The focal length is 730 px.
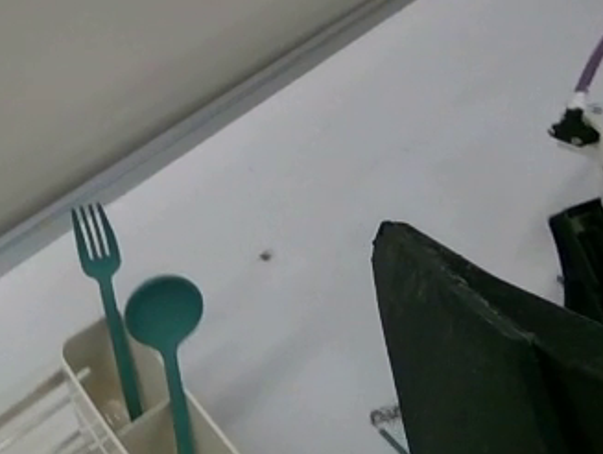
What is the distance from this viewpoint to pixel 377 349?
60.3 cm

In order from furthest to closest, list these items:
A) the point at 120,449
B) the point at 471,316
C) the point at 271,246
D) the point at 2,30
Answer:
1. the point at 271,246
2. the point at 2,30
3. the point at 120,449
4. the point at 471,316

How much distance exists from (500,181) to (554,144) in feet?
0.244

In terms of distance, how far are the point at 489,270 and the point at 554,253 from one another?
0.060 metres

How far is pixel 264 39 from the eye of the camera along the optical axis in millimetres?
776

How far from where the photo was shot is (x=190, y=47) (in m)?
0.699

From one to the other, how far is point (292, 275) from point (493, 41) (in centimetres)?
37.8

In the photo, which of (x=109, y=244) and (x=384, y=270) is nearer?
(x=384, y=270)

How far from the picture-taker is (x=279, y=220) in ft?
2.216

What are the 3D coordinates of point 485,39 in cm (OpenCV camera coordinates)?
(20.5, -21.0, 82.3)

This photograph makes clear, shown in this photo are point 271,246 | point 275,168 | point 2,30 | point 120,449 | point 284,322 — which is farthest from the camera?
point 275,168

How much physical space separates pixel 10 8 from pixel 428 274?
19.81 inches

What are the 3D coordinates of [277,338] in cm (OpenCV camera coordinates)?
(-2.1, 9.0, 60.6)

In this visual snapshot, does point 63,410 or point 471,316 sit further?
point 63,410

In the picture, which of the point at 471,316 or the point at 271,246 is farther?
the point at 271,246

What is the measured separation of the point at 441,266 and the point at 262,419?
47.4 centimetres

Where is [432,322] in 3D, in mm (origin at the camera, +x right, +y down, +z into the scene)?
(20, 14, 116)

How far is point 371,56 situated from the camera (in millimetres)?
808

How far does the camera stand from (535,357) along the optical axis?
0.084 metres

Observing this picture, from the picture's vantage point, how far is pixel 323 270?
2.114 ft

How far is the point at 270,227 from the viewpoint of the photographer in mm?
670

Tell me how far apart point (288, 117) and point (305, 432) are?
32.7 centimetres

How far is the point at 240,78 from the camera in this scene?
2.591 ft
